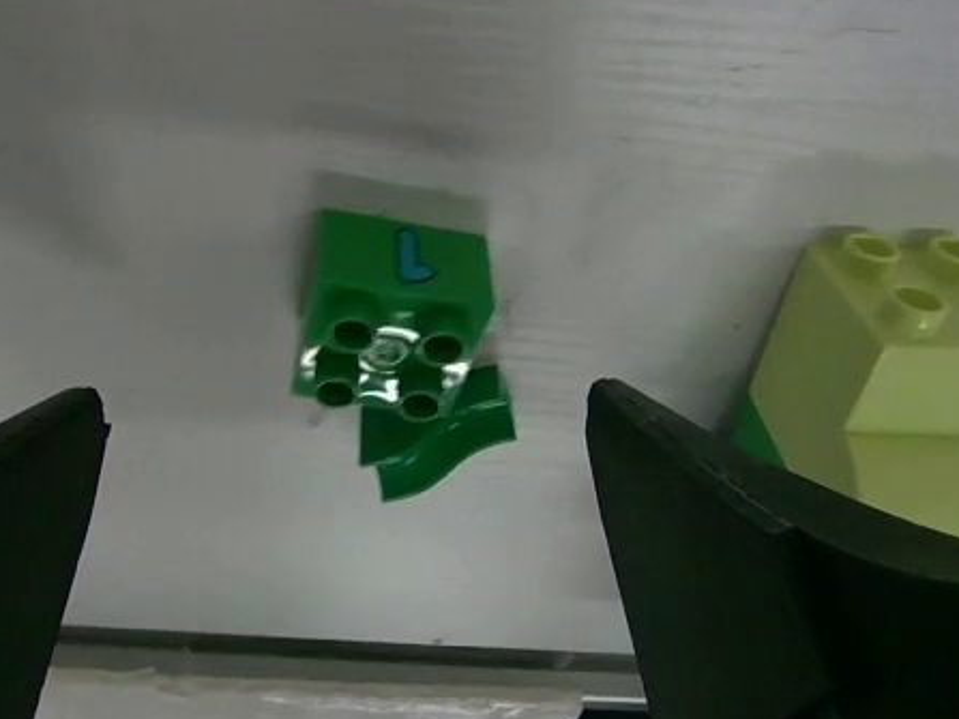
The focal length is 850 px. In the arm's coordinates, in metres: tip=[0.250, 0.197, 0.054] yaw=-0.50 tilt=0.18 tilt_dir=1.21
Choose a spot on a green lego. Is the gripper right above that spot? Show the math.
Green lego: pixel (400, 297)
Spot straight below the gripper: (344, 378)
Error right in the image ≈ 0.010 m
Error up in the image ≈ 0.017 m
Image right, in the arm's axes = (cos(yaw), sin(yaw)) = (cos(-0.50), sin(-0.50)) = (0.878, -0.479)
Image up, in the arm's axes = (-sin(yaw), cos(yaw)) = (0.479, 0.878)
Move = error right × image right + error up × image up = 0.010 × (0.878, -0.479) + 0.017 × (0.479, 0.878) = (0.017, 0.010) m
Goal = tip + move = (0.250, 0.197) + (0.017, 0.010) = (0.267, 0.207) m
Length of the move = √(0.017² + 0.010²) = 0.01972 m
Lined up (within 0.02 m)? 0.01972 < 0.02, so yes
